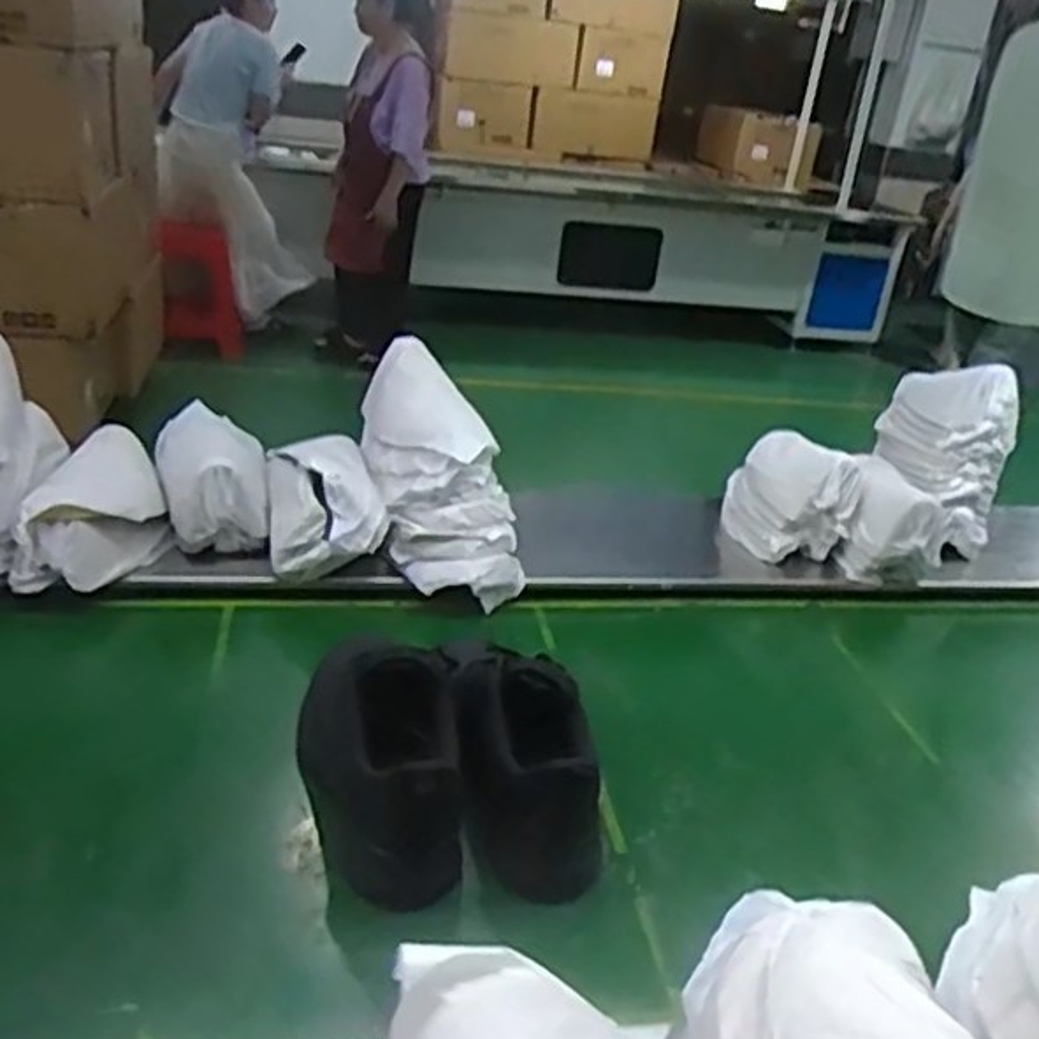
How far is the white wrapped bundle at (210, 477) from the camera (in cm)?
110.5
